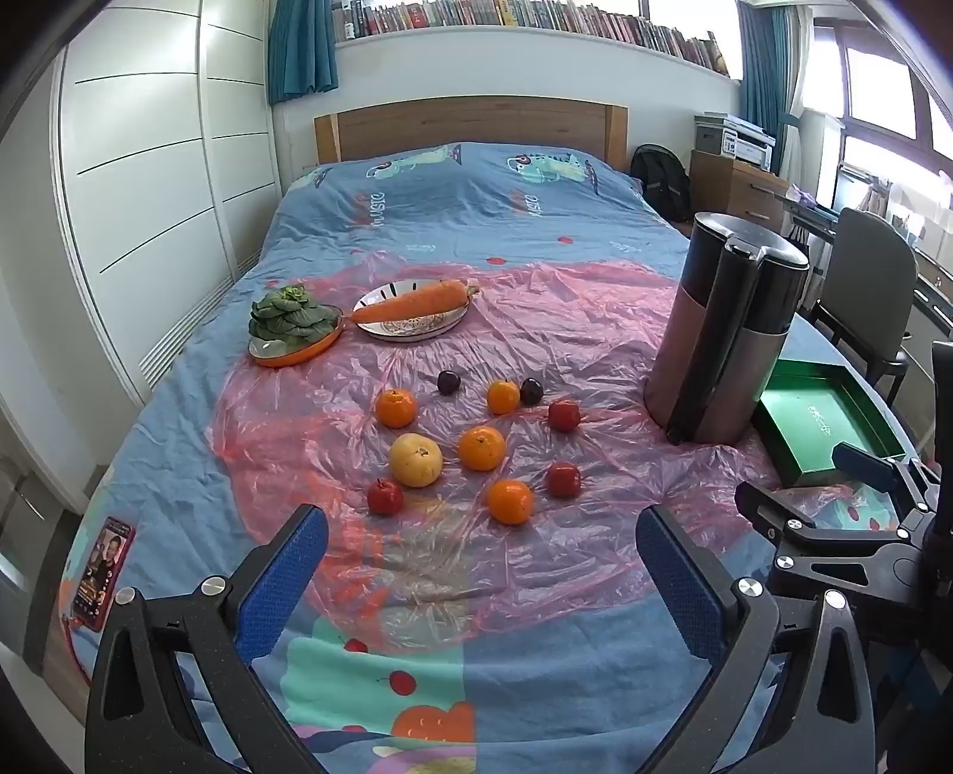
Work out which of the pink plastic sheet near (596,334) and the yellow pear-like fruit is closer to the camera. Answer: yellow pear-like fruit
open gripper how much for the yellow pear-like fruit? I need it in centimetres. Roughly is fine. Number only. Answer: 5
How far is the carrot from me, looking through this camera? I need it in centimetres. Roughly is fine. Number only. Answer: 54
